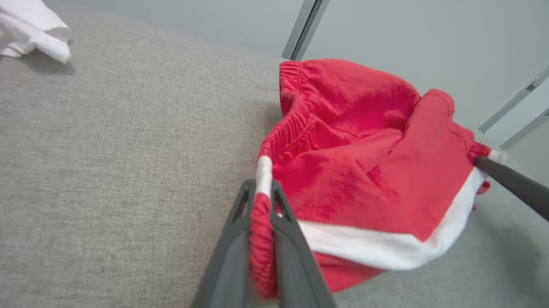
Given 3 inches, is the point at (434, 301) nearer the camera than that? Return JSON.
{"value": false}
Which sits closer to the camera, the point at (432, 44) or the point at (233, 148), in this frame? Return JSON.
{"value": "point at (233, 148)"}
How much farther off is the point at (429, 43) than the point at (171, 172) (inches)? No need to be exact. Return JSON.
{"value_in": 24}
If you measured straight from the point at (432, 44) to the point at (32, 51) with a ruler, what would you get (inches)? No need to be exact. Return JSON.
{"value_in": 37}
